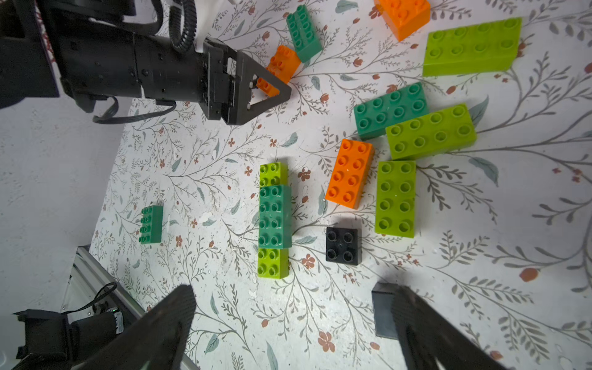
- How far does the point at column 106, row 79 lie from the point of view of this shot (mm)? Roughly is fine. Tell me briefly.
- Maybe 180 mm.
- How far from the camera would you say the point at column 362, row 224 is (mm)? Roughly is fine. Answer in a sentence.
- The camera is 217 mm from the point at column 362, row 224.
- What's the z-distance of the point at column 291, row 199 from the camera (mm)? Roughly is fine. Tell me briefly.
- Roughly 240 mm.
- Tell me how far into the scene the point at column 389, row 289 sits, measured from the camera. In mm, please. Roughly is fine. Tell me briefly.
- Depth: 175 mm.
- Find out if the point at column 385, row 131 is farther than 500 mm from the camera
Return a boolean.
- false
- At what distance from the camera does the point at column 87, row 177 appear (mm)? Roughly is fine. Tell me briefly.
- Depth: 561 mm.
